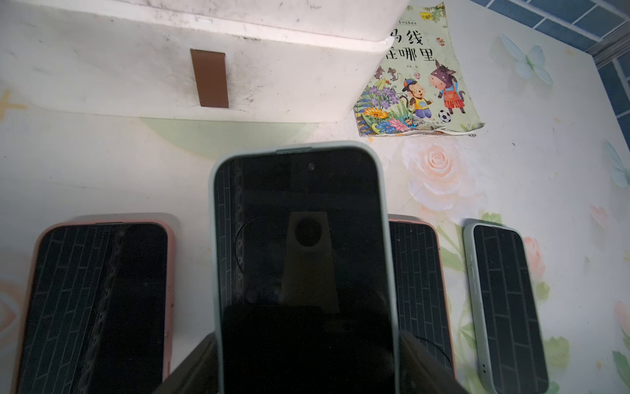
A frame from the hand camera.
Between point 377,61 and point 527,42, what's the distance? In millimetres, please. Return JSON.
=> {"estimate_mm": 427}
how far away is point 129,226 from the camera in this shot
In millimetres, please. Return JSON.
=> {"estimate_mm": 150}
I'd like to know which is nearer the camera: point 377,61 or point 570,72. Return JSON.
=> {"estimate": "point 377,61"}
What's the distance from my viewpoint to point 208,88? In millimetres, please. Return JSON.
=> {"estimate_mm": 154}
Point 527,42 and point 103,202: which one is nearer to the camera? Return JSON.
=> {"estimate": "point 103,202"}
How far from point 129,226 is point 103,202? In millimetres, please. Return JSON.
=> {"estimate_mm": 29}
